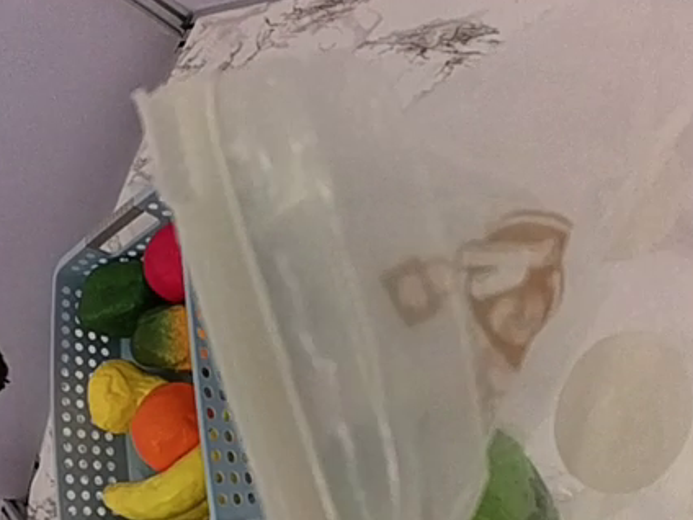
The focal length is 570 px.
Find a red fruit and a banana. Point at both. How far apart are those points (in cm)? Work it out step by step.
Red fruit: at (164, 268), depth ≈ 44.3 cm
Banana: at (167, 496), depth ≈ 38.7 cm
Gap across the image ≈ 17.1 cm
Depth gap = 44.3 - 38.7 = 5.6 cm
Distance = √(gap across the image² + depth gap²) = √(17.1² + 5.6²) = 18.0 cm
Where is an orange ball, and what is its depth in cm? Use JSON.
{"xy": [164, 430], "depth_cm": 40.7}
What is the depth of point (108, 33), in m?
0.657
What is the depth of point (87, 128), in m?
0.673
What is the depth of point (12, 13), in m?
0.549
